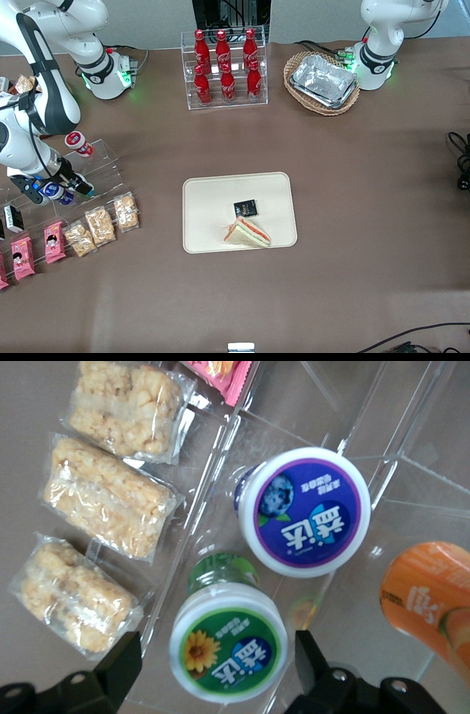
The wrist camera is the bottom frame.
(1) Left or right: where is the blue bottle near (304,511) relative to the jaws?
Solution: right
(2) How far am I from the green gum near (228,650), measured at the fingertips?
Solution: 3.1 centimetres
